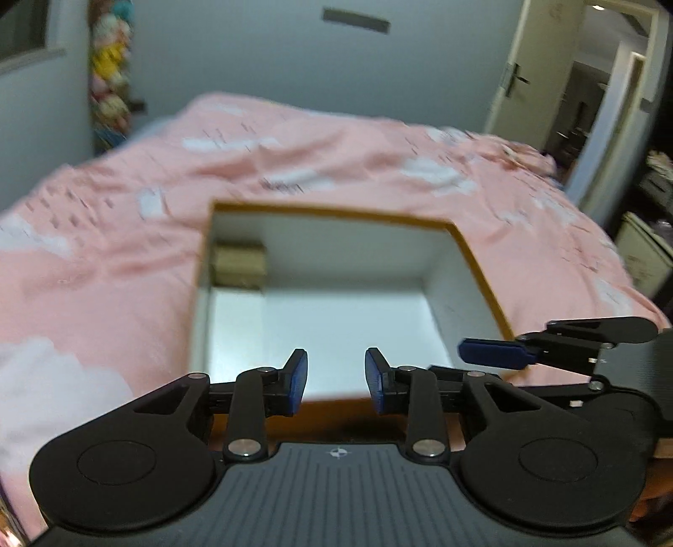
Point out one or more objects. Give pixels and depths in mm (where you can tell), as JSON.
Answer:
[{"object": "pink duvet", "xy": [104, 261]}, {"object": "door", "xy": [543, 76], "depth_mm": 1379}, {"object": "small gold box", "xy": [239, 261], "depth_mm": 326}, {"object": "open orange box", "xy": [332, 215], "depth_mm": 334}]

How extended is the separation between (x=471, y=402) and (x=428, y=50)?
2030 millimetres

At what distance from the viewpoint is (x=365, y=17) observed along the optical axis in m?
1.346

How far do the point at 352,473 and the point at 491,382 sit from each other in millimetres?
57

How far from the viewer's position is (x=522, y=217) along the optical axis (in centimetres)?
67.9

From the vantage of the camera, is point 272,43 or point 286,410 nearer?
point 286,410

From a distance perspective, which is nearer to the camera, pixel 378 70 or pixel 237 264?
pixel 237 264

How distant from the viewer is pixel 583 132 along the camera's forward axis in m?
1.468

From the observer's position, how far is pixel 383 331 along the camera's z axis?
36.4 centimetres

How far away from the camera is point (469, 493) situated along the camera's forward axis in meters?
0.046

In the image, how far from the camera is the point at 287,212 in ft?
1.066

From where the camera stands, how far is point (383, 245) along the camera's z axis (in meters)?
0.366

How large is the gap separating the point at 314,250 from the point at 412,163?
405 millimetres

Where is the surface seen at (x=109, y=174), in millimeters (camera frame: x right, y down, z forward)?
(-370, -173, 376)

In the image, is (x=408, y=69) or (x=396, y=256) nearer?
(x=396, y=256)

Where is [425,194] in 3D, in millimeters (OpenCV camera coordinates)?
(174, -183, 614)

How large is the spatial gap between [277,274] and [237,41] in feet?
6.284

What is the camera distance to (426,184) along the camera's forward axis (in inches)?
24.46
